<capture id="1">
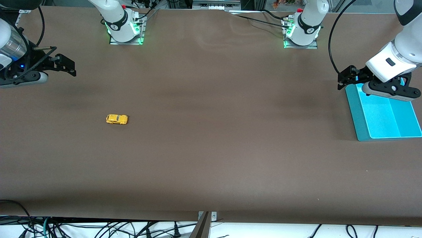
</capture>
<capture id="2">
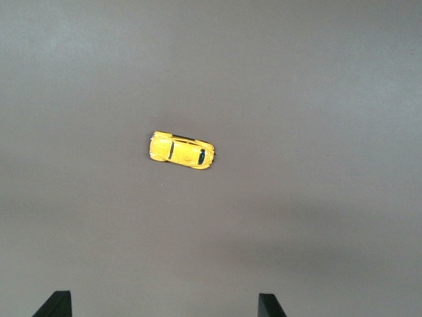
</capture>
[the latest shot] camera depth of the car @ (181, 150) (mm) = 506
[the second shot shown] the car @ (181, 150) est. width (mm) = 44
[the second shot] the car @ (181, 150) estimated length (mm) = 107
